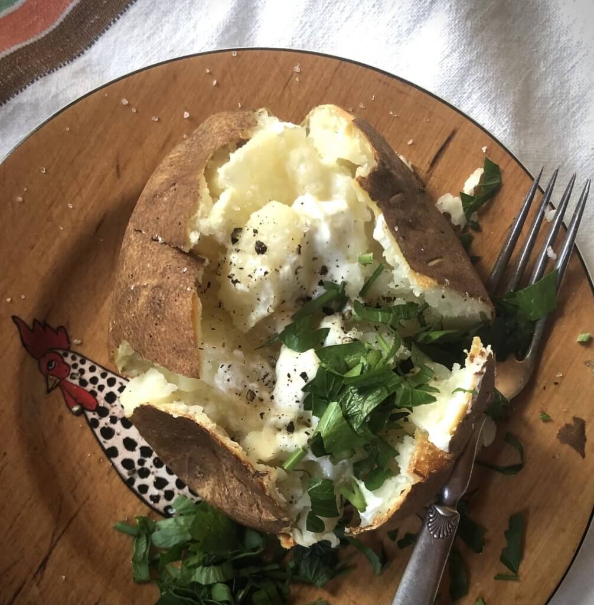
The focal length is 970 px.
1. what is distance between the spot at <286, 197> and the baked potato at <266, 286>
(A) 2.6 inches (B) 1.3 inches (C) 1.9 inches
B
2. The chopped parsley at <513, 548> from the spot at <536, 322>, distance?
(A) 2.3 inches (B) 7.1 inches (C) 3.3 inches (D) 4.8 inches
C
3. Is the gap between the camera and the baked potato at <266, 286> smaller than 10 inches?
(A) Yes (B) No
B
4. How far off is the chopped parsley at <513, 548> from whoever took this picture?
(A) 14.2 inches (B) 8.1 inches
A
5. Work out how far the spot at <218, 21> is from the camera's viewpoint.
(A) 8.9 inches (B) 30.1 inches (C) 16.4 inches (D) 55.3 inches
C
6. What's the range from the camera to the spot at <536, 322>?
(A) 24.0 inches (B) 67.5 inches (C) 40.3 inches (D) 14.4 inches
D
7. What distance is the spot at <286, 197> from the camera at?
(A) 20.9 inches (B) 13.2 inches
B
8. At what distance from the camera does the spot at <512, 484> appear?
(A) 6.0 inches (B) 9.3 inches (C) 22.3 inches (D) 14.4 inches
D
